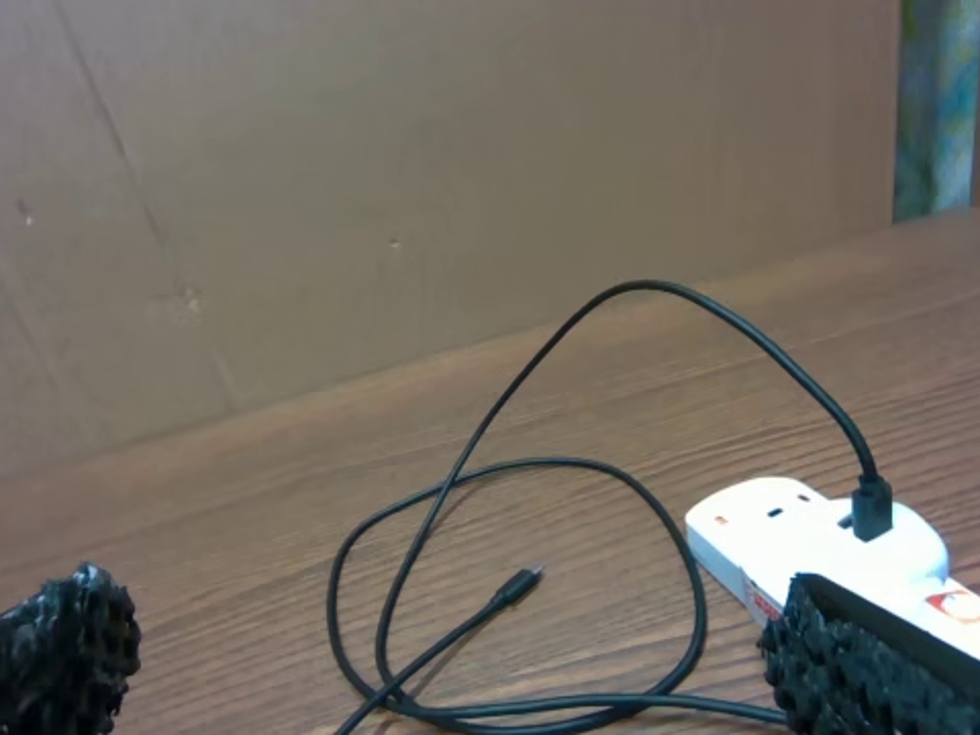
> how far do the fingers have to go forward to get to the black plug located at x=872, y=497
142 mm
> How far left or right of the fingertips is the black plug located at x=872, y=497?
159 mm right
